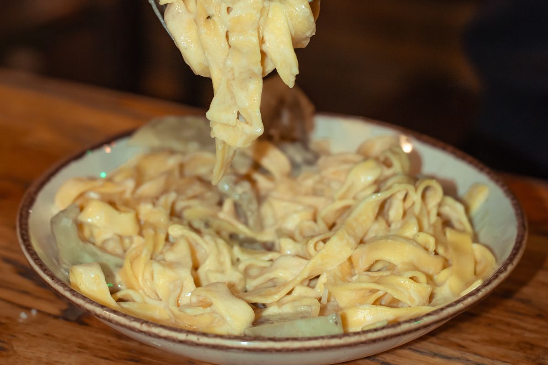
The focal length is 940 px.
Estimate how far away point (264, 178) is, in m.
0.56
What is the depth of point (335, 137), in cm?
60.7
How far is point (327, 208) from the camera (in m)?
0.52
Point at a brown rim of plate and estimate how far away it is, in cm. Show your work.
Position in the image: (277, 342)
Opposite edges: (43, 277), (511, 269)
Span in the image = √((511 − 43)² + (277 − 269)²) = 468 px
Real span ≈ 20.1 cm
Distance from the camera = focal length × real span / span in the image = 940 × 20.1 / 468 = 40.4 cm
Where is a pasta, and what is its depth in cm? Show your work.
Position in the image: (271, 238)
Opposite edges: (57, 235), (491, 254)
Span in the image = √((491 − 57)² + (254 − 235)²) = 434 px
Real span ≈ 22.8 cm
Distance from the camera = focal length × real span / span in the image = 940 × 22.8 / 434 = 49.4 cm
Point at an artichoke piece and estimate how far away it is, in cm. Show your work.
Position in the image: (299, 327)
Opposite edges: (244, 332), (341, 324)
Span in the image = √((341 − 244)² + (332 − 324)²) = 97 px
Real span ≈ 4.3 cm
Distance from the camera = focal length × real span / span in the image = 940 × 4.3 / 97 = 41.7 cm
